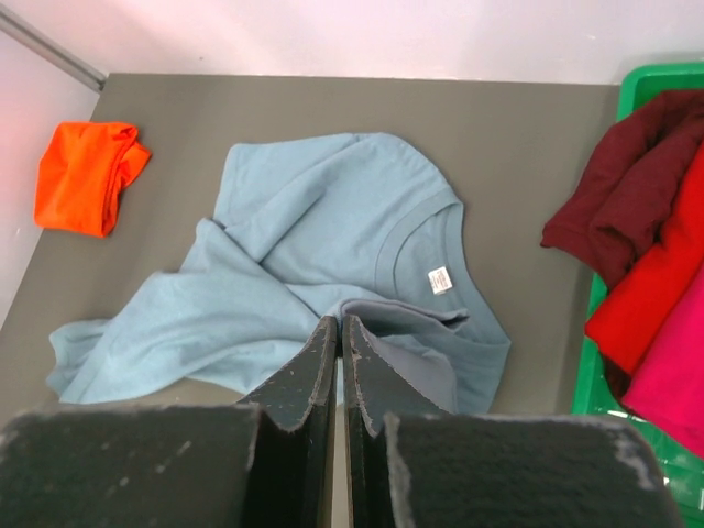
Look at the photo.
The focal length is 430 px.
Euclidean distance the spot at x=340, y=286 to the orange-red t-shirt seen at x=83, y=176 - 513 millimeters
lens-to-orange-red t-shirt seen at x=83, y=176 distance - 701 millimeters
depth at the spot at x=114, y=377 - 595 millimeters
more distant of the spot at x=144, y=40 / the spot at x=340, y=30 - The spot at x=144, y=40
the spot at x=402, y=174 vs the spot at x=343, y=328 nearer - The spot at x=343, y=328
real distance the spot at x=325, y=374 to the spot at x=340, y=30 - 497 millimeters
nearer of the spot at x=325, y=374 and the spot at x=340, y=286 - The spot at x=325, y=374
